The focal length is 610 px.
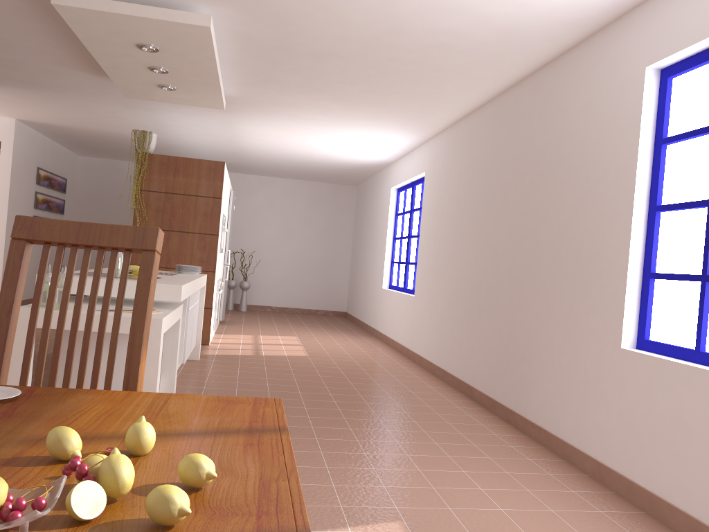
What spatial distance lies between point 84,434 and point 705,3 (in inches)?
119

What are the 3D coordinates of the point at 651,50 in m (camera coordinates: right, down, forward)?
(1.49, -1.08, 3.09)

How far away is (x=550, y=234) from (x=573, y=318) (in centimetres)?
64

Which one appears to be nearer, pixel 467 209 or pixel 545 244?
pixel 545 244

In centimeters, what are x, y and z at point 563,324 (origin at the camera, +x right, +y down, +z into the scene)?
(126, 35, 370)

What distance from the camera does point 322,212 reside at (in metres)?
11.6

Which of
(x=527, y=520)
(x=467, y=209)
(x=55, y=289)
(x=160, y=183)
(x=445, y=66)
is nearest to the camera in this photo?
(x=55, y=289)

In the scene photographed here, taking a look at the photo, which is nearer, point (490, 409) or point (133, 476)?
point (133, 476)

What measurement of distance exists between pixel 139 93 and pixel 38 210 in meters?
4.55

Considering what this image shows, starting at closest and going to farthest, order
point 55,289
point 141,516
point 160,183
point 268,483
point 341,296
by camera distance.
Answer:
point 141,516 → point 268,483 → point 55,289 → point 160,183 → point 341,296

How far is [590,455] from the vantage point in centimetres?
331

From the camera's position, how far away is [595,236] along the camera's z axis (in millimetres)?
3439

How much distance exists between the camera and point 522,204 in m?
4.42

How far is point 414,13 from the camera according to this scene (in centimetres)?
357

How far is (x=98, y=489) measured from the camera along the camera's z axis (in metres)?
0.62

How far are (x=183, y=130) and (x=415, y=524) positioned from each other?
251 inches

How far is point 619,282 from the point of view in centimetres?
319

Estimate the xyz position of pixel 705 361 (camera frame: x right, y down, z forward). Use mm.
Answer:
(1523, 416, 2666)

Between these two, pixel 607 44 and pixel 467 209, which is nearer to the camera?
pixel 607 44

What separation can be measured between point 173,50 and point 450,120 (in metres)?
2.85

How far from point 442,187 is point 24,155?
5747mm

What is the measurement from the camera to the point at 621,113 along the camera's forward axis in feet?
10.8

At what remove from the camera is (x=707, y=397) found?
2.52 m
